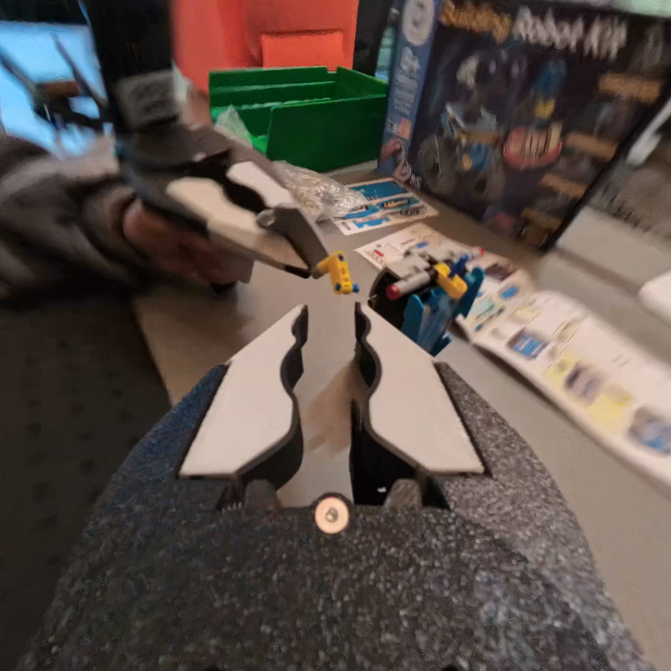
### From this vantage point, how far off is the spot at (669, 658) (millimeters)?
149mm

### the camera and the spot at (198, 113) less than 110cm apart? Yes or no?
yes

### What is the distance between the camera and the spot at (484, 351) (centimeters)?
27cm

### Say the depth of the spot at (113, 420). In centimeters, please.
19cm

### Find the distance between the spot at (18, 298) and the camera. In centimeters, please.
25cm

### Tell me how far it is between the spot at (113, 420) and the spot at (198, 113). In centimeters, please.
73cm

